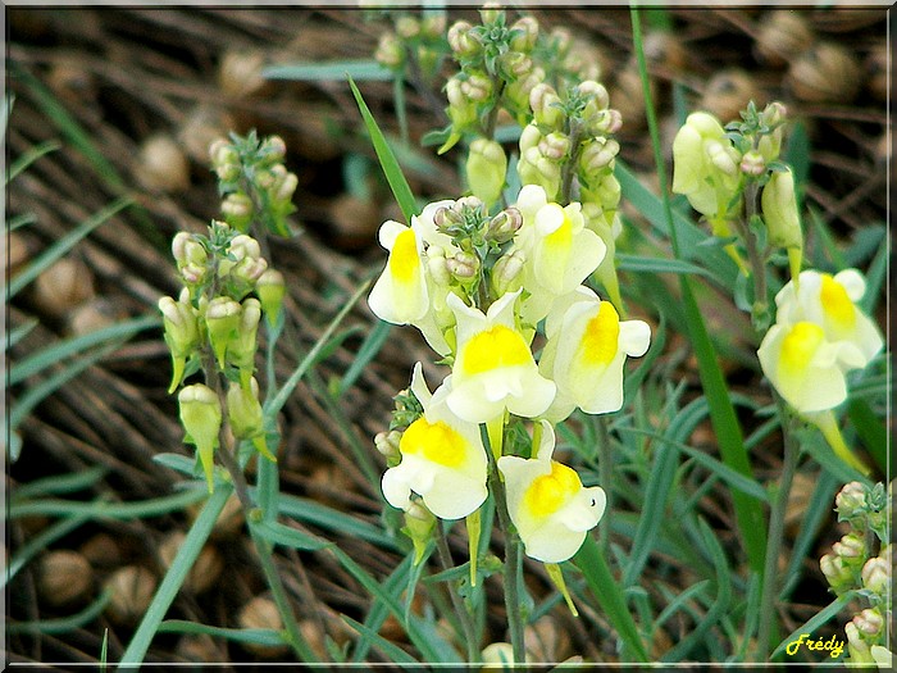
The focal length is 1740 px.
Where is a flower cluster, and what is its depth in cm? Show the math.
Location: (500, 364)
Opposite edges: (482, 203), (528, 554)
Size in the image = √((528 − 482)² + (554 − 203)²) = 354 px
True size ≈ 3.9 cm
Distance from the camera = focal length × true size ÷ size in the image = 1740 × 3.9 ÷ 354 = 19.2 cm
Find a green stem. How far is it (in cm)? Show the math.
Location: (775, 533)
Opposite edges: (760, 659), (783, 403)
Size in the image = √((783 − 760)² + (659 − 403)²) = 257 px
True size ≈ 3.4 cm
Distance from the camera = focal length × true size ÷ size in the image = 1740 × 3.4 ÷ 257 = 23.0 cm
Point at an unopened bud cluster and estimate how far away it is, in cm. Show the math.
Location: (221, 335)
Opposite edges: (210, 489), (221, 222)
Size in the image = √((221 − 210)² + (489 − 222)²) = 267 px
True size ≈ 3.3 cm
Distance from the camera = focal length × true size ÷ size in the image = 1740 × 3.3 ÷ 267 = 21.5 cm
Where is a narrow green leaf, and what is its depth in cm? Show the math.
Location: (176, 576)
Opposite edges: (119, 668), (226, 485)
Size in the image = √((226 − 119)² + (668 − 485)²) = 212 px
True size ≈ 2.7 cm
Distance from the camera = focal length × true size ÷ size in the image = 1740 × 2.7 ÷ 212 = 22.2 cm
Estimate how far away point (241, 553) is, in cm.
29.5
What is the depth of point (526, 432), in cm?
19.9
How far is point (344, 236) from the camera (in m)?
0.35
